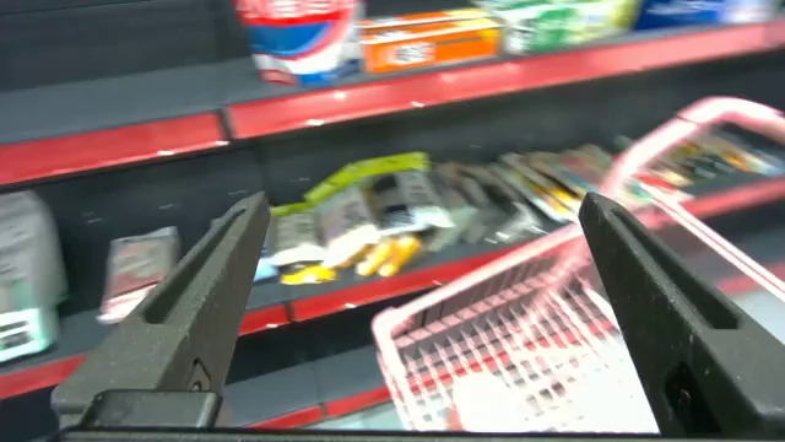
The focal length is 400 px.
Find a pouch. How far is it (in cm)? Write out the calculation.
Pixel: (302, 37)
Endpoints: (250, 43), (358, 43)
Apparent span = 358 - 250 = 108 px
True span ~ 13.4 cm
Distance from the camera = focal length * true span / apparent span = 400 * 13.4 / 108 = 49.6 cm
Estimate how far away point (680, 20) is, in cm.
62.1
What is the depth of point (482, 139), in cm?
101.6
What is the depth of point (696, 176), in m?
0.979
